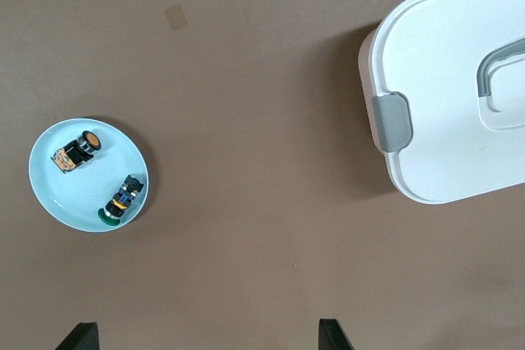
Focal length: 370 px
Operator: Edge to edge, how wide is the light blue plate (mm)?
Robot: 184 millimeters
